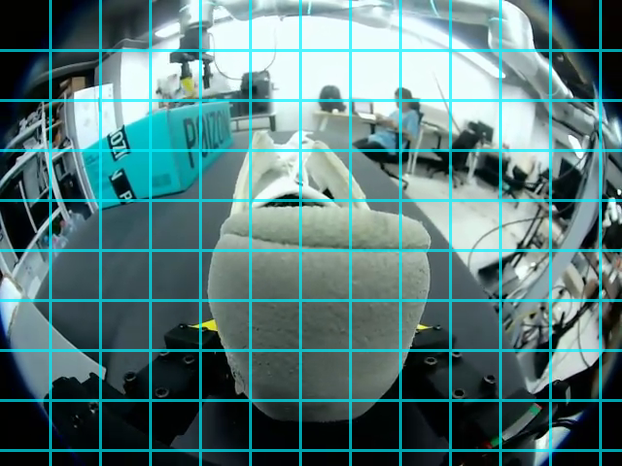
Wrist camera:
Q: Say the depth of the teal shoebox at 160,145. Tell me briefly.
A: Estimated at 0.25 meters.
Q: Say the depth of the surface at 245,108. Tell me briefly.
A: Its depth is about 2.12 meters.
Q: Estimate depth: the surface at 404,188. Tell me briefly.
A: 2.20 meters.
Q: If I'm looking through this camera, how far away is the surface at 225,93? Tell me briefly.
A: Its depth is about 1.98 meters.
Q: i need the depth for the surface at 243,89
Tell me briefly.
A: I'd estimate 1.96 meters.
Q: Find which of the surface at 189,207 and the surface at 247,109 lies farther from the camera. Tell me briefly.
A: The surface at 247,109 is more distant.
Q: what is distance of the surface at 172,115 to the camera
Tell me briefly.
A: Estimated at 0.24 meters.
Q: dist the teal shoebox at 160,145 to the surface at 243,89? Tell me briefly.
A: I get 2.49 meters.
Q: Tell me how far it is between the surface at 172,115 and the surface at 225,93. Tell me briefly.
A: Around 2.57 meters.
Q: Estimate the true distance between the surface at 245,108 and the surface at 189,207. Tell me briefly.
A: 2.55 meters
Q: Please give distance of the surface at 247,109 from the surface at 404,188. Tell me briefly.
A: They're about 2.17 meters apart.
